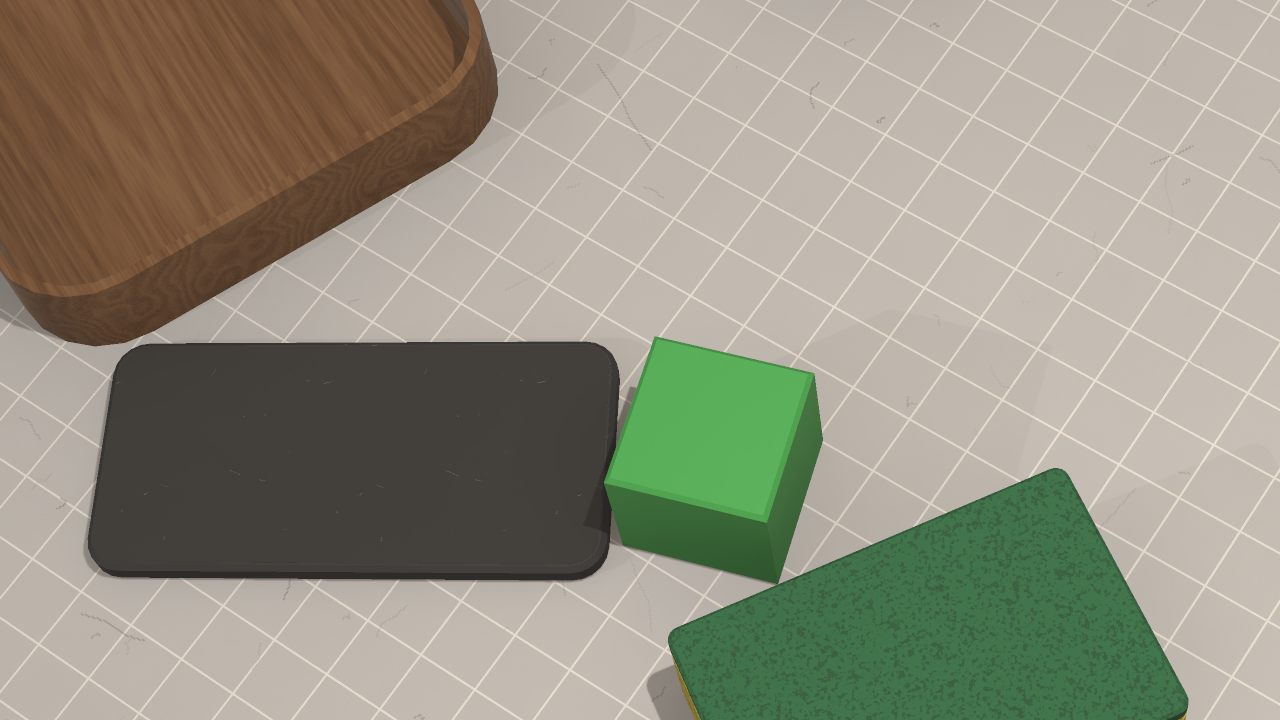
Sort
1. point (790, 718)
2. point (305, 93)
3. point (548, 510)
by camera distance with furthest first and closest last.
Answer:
point (305, 93), point (548, 510), point (790, 718)

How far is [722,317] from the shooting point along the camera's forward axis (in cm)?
77.0

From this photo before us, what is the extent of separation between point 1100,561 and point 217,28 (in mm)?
325

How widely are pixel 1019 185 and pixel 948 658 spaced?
163mm

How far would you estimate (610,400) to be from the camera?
2.472ft

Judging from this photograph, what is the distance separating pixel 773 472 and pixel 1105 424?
10.3 centimetres

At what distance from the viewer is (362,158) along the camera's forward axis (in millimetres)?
779

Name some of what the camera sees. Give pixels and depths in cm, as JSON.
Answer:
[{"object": "phone", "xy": [357, 461], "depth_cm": 75.4}]

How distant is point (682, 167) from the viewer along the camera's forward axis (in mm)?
794

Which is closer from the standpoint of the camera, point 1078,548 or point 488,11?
point 1078,548

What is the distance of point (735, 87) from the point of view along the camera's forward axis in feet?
2.639

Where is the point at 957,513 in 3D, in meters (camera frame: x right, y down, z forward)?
(0.082, 0.039, 0.695)

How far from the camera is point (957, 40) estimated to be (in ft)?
2.634

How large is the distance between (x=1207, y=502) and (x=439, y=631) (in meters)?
0.210

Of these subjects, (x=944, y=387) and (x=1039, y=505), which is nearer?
(x=1039, y=505)

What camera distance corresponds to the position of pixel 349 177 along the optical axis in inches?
30.81

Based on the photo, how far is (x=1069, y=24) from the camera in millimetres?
801

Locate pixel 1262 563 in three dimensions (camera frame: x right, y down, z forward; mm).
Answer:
(165, 54, 718)
